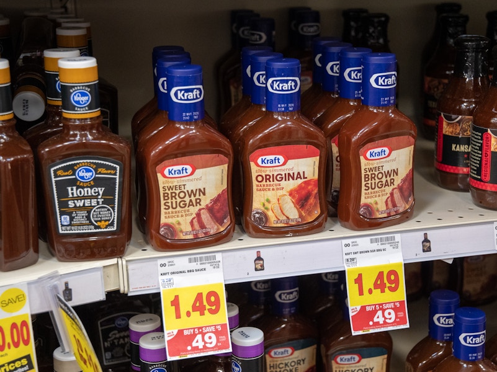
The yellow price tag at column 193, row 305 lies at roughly 1144 millimetres from the camera.
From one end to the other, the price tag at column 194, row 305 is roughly 104 millimetres.
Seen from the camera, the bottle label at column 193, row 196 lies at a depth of 1130 millimetres.
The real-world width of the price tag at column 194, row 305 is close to 65 millimetres.
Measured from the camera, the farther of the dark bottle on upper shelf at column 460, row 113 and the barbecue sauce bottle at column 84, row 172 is the dark bottle on upper shelf.
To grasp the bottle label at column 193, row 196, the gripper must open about 71 millimetres.
